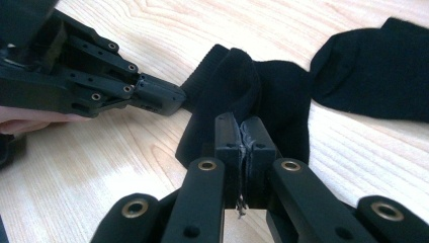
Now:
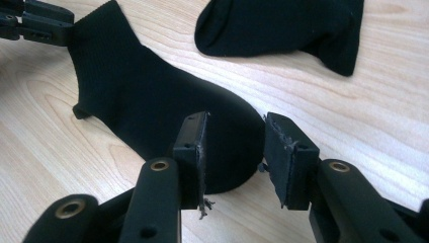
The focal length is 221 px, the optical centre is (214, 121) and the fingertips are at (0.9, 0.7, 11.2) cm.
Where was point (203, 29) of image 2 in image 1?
[322, 74]
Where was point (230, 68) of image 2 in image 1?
[352, 127]
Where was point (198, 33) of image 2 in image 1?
[313, 78]
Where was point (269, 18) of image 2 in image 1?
[410, 76]
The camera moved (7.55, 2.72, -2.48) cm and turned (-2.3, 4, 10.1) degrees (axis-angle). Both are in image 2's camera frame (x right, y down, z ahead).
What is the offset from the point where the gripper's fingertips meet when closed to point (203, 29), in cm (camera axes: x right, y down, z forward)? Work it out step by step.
Match in image 1: (322, 74)
Lens distortion: small
With the camera's turn undone = (322, 74) rotated by (2.3, -4, -10.1) degrees = (294, 50)
Shift in x = 294 − 203 = 91 px
Pixels from centre = 294 − 214 = 80 px
Depth = (focal length × move right − pixels from centre × move ahead) ÷ shift = (221 × 7.55 − 80 × (-2.48)) ÷ 91 = (1668.55 − (-198.4)) ÷ 91 = 1866.95 ÷ 91 = 20.5 cm
Right of the camera = (x − centre x) × depth ÷ focal length = (203 − 214) × 20.5 ÷ 221 = -1.0 cm
Down from the camera = (y − centre y) × depth ÷ focal length = (29 − 121) × 20.5 ÷ 221 = -8.5 cm
Offset = (right, down, depth) − fingertips = (-1.0, -8.5, 20.5) − (0.9, 0.7, 11.2) = (-1.9, -9.2, 9.3) cm
Between the fingers? no
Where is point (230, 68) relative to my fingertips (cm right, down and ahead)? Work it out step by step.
Match in image 1: (352, 127)
Lens distortion: small
With the camera's turn undone = (352, 127) rotated by (2.3, -4, -10.1) degrees = (330, 96)
Shift in x = 330 − 230 = 100 px
Pixels from centre = 330 − 214 = 116 px
Depth = (focal length × move right − pixels from centre × move ahead) ÷ shift = (221 × 7.55 − 116 × (-2.48)) ÷ 100 = (1668.55 − (-287.68)) ÷ 100 = 1956.23 ÷ 100 = 19.6 cm
Right of the camera = (x − centre x) × depth ÷ focal length = (230 − 214) × 19.6 ÷ 221 = 1.4 cm
Down from the camera = (y − centre y) × depth ÷ focal length = (68 − 121) × 19.6 ÷ 221 = -4.7 cm
Offset = (right, down, depth) − fingertips = (1.4, -4.7, 19.6) − (0.9, 0.7, 11.2) = (0.5, -5.4, 8.4) cm
Between the fingers? no
